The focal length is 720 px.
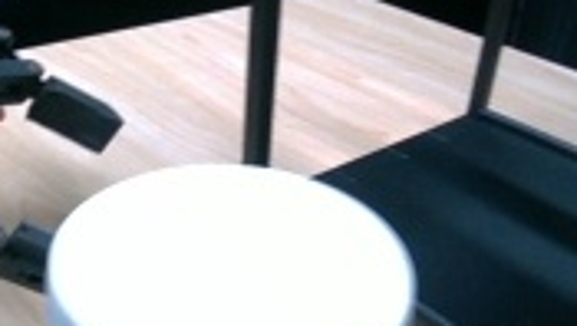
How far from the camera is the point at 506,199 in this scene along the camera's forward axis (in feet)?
1.11

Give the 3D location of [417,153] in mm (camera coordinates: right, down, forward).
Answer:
(65, -5, 368)

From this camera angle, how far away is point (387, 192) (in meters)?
0.33

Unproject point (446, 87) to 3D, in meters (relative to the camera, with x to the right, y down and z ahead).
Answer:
(0.101, -0.048, 0.469)

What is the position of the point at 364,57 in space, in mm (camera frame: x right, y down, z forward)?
(52, -73, 502)

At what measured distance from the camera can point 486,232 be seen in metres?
0.31

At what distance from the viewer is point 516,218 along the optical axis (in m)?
0.32

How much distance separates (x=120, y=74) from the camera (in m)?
0.48

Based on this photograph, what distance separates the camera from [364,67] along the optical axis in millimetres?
486

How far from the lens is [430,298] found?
0.27 metres

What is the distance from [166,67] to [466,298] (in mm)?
295

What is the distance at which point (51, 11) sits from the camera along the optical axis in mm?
1084

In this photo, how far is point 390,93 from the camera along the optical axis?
45.4cm
